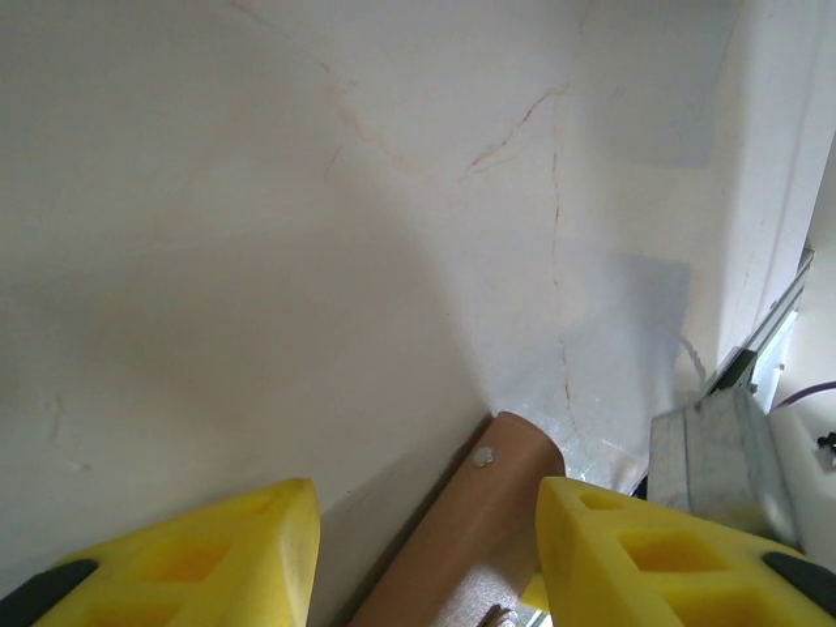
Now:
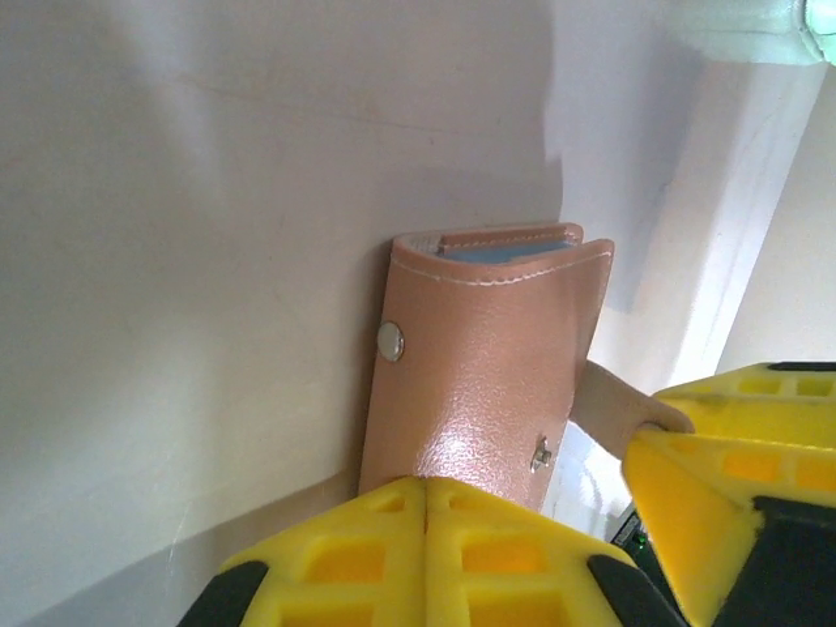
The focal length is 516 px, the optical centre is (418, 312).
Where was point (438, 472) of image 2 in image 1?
moved
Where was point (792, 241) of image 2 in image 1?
out of view
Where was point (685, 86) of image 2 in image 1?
out of view
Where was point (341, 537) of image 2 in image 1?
moved
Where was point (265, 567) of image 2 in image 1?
on the gripper
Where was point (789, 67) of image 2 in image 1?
out of view
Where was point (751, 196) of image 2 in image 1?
out of view
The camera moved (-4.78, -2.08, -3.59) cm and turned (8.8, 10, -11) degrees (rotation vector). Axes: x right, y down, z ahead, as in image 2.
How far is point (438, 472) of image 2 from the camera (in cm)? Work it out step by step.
Match in image 1: it moved, so can't triangulate
Depth by eye: about 9.4 cm
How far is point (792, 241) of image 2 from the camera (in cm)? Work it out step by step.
Match in image 1: out of view, so can't triangulate
Depth by eye: about 55.5 cm
